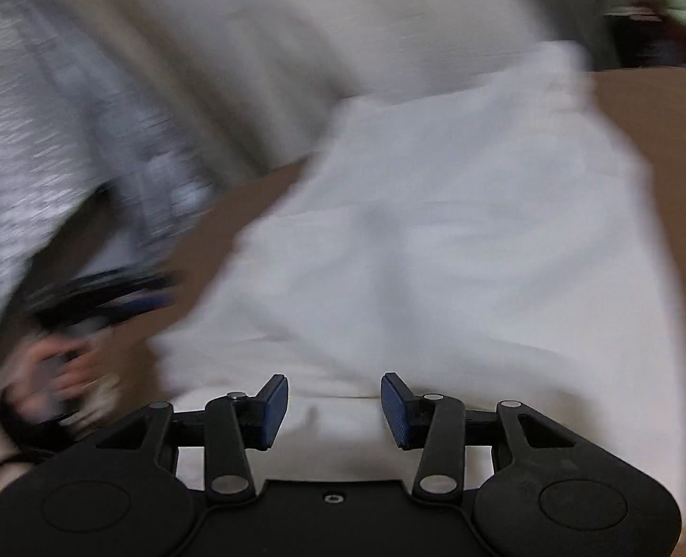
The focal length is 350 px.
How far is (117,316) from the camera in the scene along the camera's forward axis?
1.117ft

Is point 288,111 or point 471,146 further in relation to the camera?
point 288,111

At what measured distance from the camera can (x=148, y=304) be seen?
1.182ft

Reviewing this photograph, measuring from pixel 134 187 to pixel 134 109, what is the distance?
0.316 meters

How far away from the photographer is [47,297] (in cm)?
28.6

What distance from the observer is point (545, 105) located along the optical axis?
32.8cm

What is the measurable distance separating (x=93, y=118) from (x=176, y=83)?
0.353m

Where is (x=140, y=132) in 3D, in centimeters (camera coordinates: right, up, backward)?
(-77.4, 57.6, -115.0)

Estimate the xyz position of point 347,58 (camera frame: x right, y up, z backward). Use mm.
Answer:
(12, 509, -719)

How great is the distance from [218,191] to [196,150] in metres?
0.196

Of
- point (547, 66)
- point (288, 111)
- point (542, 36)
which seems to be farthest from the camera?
point (288, 111)

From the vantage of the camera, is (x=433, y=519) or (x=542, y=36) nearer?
(x=433, y=519)

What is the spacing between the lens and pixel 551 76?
34.3cm

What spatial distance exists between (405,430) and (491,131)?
14.92 inches

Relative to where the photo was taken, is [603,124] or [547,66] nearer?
[603,124]

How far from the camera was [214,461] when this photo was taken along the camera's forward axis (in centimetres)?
6.3

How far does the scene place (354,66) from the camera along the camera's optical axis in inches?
28.49

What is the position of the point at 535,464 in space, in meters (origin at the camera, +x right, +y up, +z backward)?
(0.038, -0.036, -0.056)

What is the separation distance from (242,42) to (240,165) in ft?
1.820

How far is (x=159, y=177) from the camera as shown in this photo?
1220 millimetres

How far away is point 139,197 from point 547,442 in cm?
144.6

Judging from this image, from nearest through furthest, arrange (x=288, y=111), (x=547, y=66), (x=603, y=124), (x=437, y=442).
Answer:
(x=437, y=442), (x=603, y=124), (x=547, y=66), (x=288, y=111)

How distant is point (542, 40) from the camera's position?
525mm
